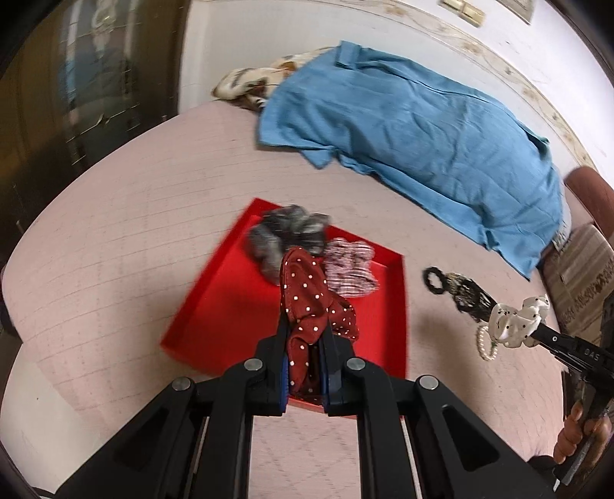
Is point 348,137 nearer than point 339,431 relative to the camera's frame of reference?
No

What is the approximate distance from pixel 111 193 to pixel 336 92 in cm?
58.3

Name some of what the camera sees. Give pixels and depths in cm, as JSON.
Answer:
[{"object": "blue cloth", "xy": [415, 131], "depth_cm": 47.6}, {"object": "grey furry scrunchie", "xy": [284, 230], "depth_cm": 27.9}, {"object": "patterned fabric", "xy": [250, 83], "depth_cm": 54.4}, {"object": "bed", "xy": [115, 230], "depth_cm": 25.8}, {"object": "pink striped scrunchie", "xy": [351, 269], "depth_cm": 29.1}, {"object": "dark red white-dotted scrunchie", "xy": [311, 303], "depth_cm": 10.8}]

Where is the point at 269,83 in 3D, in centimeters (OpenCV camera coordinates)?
(-10.1, -49.6, 53.1)

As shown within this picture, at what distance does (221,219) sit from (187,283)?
0.116 m

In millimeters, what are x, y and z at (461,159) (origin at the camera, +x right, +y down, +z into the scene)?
(395, -247, 459)

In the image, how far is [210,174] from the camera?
390 mm

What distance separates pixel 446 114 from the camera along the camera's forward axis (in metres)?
0.487

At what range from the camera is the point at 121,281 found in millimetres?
218

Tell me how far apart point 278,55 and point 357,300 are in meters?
0.929

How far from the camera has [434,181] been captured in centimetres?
51.6

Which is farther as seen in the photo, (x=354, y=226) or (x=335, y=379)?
(x=354, y=226)

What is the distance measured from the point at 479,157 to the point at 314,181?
44.0cm

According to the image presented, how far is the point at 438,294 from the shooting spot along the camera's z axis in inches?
13.80

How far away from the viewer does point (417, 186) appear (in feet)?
1.753

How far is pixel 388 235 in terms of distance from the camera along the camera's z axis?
409 millimetres

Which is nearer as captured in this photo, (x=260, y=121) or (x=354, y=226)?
(x=354, y=226)

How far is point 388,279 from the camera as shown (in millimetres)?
333
